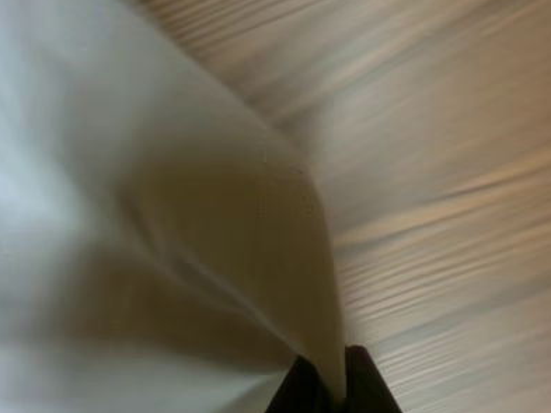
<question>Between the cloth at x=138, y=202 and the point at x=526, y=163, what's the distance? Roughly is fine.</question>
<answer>220 mm</answer>
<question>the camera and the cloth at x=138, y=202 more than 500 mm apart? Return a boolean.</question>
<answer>false</answer>
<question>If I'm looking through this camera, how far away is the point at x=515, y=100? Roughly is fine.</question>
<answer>241 mm</answer>
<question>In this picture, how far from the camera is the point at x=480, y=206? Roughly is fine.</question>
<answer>254 mm</answer>
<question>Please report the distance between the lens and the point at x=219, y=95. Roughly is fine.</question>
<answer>245 mm</answer>
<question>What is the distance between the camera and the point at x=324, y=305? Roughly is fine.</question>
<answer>269 mm</answer>
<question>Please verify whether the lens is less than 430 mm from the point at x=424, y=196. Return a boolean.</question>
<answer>true</answer>
